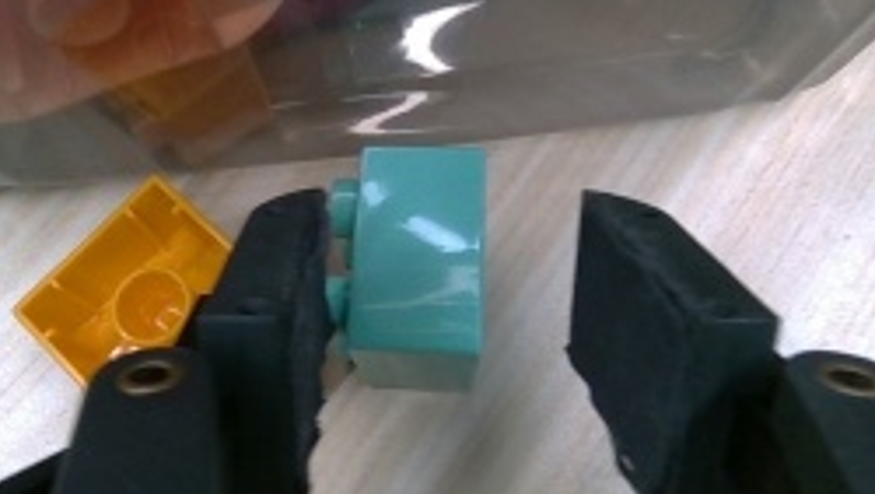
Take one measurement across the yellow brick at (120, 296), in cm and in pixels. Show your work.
Real size: about 3.2 cm
Edge pixels: (55, 360), (204, 217)
Apparent size = sqrt((204 - 55)^2 + (360 - 217)^2) = 207 px
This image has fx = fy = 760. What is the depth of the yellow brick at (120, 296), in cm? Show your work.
Depth = focal length * real size / apparent size = 760 * 3.2 / 207 = 11.7 cm
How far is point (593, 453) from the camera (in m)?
0.13
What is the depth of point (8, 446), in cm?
13.5
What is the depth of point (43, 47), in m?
0.10
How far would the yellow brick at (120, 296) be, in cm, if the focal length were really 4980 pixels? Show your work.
Depth = focal length * real size / apparent size = 4980 * 3.2 / 207 = 77.0 cm
